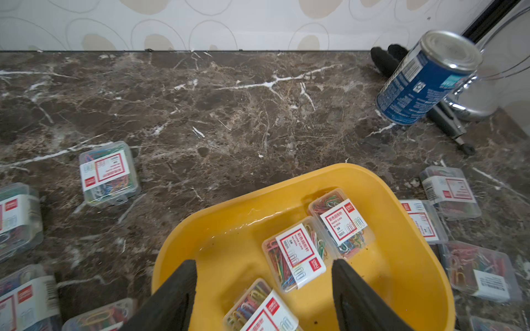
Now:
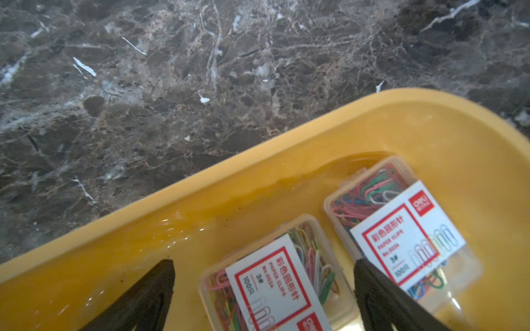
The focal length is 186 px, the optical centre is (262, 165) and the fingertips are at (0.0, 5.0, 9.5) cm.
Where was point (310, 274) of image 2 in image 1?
[313, 241]
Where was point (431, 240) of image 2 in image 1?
[353, 222]
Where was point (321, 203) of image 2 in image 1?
[308, 206]
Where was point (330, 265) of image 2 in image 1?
[321, 239]
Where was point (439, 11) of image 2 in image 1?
[374, 129]
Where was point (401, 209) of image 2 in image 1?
[341, 209]
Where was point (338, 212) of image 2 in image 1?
[315, 210]
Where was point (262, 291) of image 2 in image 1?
[292, 247]
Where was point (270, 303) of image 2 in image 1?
[296, 252]
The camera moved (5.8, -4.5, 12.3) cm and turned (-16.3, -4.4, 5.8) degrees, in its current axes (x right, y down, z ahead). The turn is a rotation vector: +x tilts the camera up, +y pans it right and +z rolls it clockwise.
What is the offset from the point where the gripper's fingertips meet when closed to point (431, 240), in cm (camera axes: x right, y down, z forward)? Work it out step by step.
Match in image 1: (353, 222)
Lens distortion: small
With the camera's turn undone = (353, 222) rotated by (16.3, 4.4, -5.8) degrees = (370, 159)
Disparity in y = 159 - 240 = -81 px
Pixels from centre = 159 - 165 = -6 px
Depth = (focal length · move down - pixels from centre · move ahead) / disparity = (186 · (-4.5) - (-6) · 12.3) / (-81) = (-837 - (-73.8)) / (-81) = -763.2 / (-81) = 9.4 cm
Right of the camera ≈ 8.6 cm
Down from the camera ≈ 3.6 cm
From the fingertips = (right, down, depth) - fingertips = (8.6, 3.6, 9.4) - (0.0, 5.0, 9.5) = (8.6, -1.4, -0.1) cm
Between the fingers? no
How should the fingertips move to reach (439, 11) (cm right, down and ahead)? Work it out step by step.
Match in image 1: (374, 129)
Lens distortion: small, but non-square pixels can throw off triangulation
Depth by eye ≈ 16.0 cm
Right of the camera ≈ 15.3 cm
Down from the camera ≈ -12.5 cm
From the fingertips = (right, down, depth) - fingertips = (15.3, -12.5, 16.0) - (0.0, 5.0, 9.5) = (15.3, -17.5, 6.5) cm
Between the fingers? no
